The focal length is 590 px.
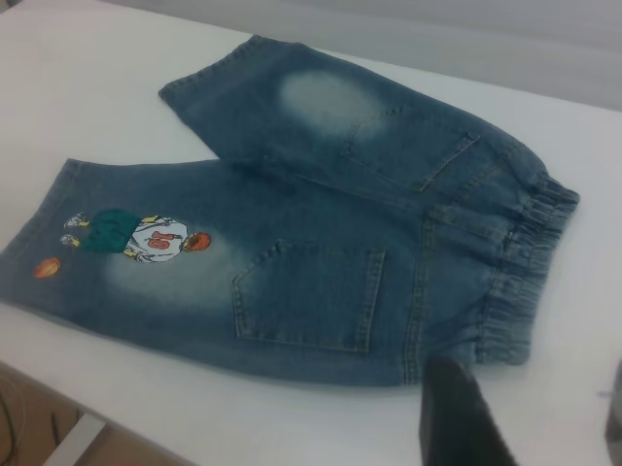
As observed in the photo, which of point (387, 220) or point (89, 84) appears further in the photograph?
point (89, 84)

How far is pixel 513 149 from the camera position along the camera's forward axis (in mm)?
629

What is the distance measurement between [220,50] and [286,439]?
57.7 centimetres

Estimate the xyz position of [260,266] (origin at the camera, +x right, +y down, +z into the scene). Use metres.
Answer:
(-0.042, 0.027, 0.550)

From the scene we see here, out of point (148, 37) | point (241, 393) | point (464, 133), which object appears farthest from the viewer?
point (148, 37)

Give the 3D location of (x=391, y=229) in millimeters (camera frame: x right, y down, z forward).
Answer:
(82, -8, 567)

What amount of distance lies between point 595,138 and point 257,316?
16.77 inches

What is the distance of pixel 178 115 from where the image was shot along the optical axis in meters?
0.738

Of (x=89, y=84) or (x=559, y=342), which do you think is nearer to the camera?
(x=559, y=342)

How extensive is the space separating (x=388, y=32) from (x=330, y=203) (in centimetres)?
35.2

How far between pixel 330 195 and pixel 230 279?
0.137 m

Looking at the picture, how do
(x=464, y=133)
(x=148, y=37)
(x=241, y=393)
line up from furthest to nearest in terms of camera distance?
(x=148, y=37)
(x=464, y=133)
(x=241, y=393)

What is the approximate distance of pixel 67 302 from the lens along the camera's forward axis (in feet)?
1.783

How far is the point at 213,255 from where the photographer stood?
56.5cm

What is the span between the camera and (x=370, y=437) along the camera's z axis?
45.0cm

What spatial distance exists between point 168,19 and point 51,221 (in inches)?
16.83

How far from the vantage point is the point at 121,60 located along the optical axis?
833 mm

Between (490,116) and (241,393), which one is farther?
(490,116)

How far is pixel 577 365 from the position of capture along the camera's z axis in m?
0.478

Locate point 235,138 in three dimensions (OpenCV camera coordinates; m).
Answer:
(-0.082, -0.116, 0.689)

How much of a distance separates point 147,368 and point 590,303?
384 millimetres

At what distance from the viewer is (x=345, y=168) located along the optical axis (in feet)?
2.030

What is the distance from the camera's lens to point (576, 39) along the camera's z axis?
714 mm
